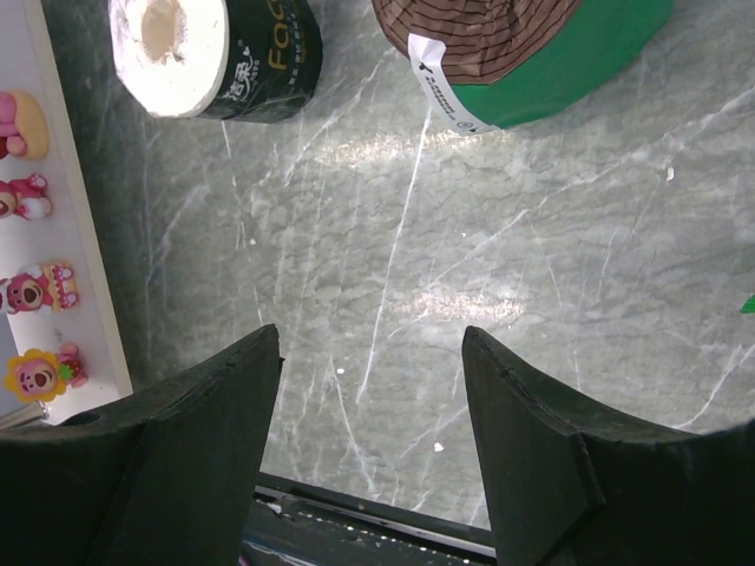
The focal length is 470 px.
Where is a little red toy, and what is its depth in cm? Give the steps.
Pixel: (21, 195)
Opposite edges: (25, 179), (25, 218)
Span in the image = 218 - 179 = 39 px
Real span ~ 3.7 cm
Distance from the camera = focal length * real span / span in the image = 470 * 3.7 / 39 = 44.6 cm
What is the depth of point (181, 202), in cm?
45.9
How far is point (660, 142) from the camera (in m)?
0.26
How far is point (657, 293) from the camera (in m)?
0.28
